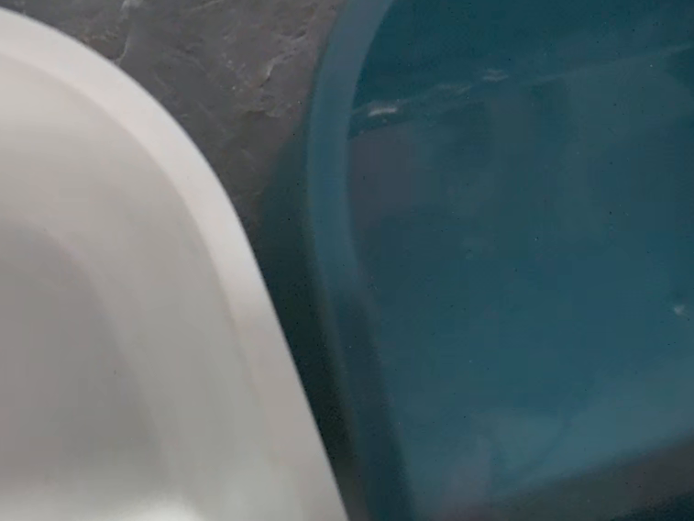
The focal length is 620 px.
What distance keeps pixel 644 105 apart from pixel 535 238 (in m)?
0.05

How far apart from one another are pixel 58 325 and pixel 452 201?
0.342 ft

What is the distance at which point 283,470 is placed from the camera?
0.09 m

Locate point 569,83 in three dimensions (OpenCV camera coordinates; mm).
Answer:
(56, -45, 194)

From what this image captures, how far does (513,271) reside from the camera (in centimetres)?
18.1

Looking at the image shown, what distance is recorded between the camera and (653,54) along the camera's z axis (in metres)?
0.21

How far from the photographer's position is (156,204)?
0.281 feet

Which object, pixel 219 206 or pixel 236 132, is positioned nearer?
pixel 219 206

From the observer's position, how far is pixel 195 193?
0.08 m

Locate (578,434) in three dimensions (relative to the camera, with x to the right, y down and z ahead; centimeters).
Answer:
(5.5, 4.2, 18.3)

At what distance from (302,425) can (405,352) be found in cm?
8.1

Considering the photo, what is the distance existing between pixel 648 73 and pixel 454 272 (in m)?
0.08

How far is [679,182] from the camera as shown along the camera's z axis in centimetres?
20.6

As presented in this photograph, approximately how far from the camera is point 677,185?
0.674 feet

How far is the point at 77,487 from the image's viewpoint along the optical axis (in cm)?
12.6

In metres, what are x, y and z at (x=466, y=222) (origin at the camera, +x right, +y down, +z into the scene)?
(0.028, -0.009, 0.176)

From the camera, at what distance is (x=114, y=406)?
131mm

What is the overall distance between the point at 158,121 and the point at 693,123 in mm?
175

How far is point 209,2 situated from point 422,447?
117 mm
